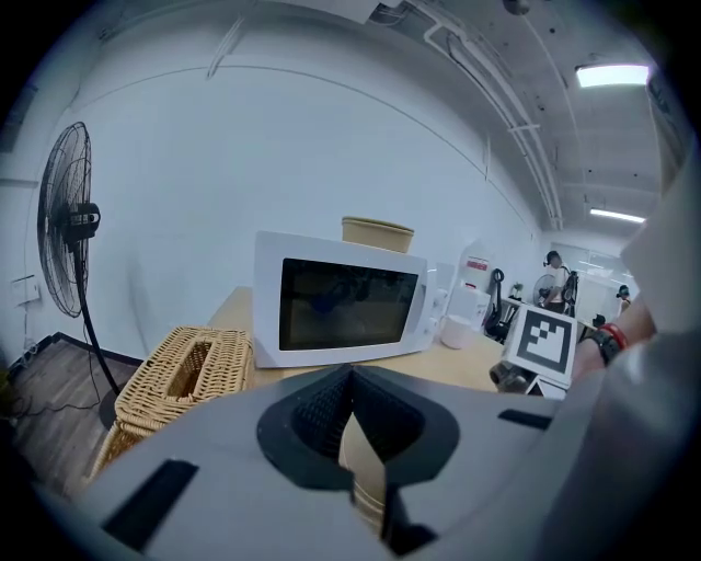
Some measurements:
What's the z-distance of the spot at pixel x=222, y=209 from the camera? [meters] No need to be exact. 0.75
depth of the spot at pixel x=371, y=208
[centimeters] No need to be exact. 106
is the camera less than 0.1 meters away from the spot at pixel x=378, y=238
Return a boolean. False
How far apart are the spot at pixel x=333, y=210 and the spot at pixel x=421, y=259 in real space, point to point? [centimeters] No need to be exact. 79
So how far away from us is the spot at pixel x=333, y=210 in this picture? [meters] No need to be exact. 0.98
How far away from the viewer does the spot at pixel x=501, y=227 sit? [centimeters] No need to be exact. 176
